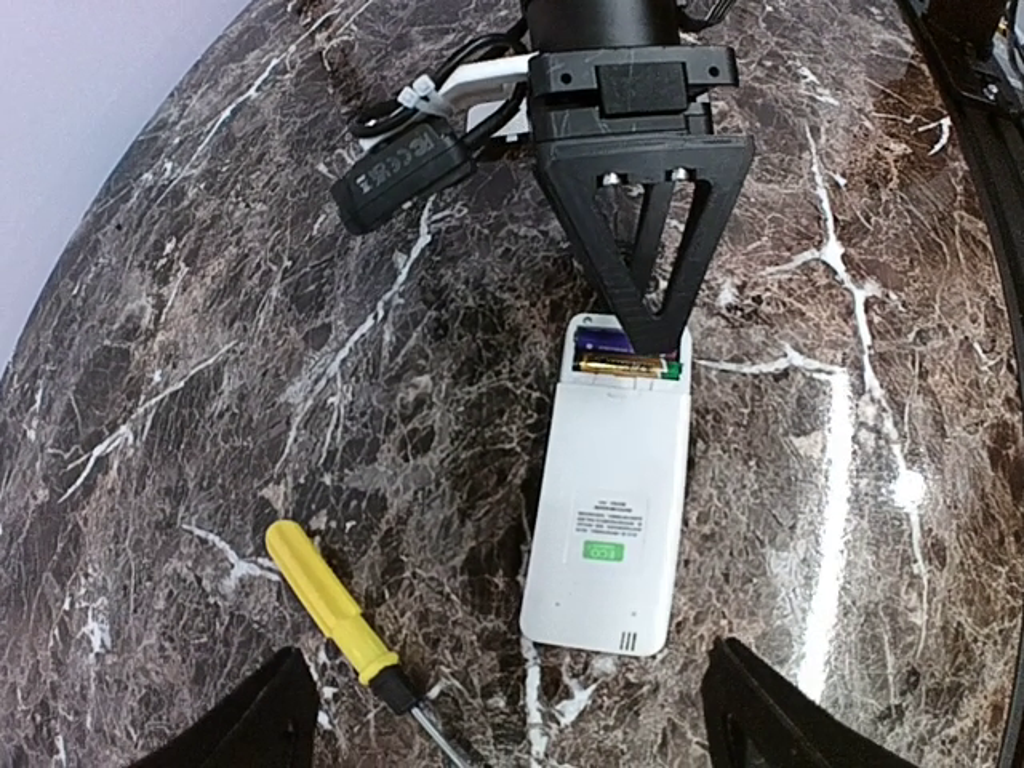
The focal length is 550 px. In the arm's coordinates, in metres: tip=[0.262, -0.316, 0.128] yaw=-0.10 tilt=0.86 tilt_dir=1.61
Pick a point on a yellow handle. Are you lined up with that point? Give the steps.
Yellow handle: at (336, 612)
Going straight down, the gripper lands at: (557, 649)
Error right in the image: about -0.088 m
Error up in the image: about 0.013 m
Image right, in the arm's axes = (cos(yaw), sin(yaw)) = (cos(-0.10), sin(-0.10)) = (0.995, -0.100)
Image up, in the arm's axes = (-sin(yaw), cos(yaw)) = (0.100, 0.995)
Move = error right * image right + error up * image up = -0.088 * (0.995, -0.100) + 0.013 * (0.100, 0.995) = (-0.086, 0.022) m
Target = tip + move = (0.262, -0.316) + (-0.086, 0.022) = (0.176, -0.294) m
Length of the move = sqrt((-0.086)^2 + 0.022^2) = 0.089 m
Lined up (within 0.02 m)? 0.089 >= 0.02, so no
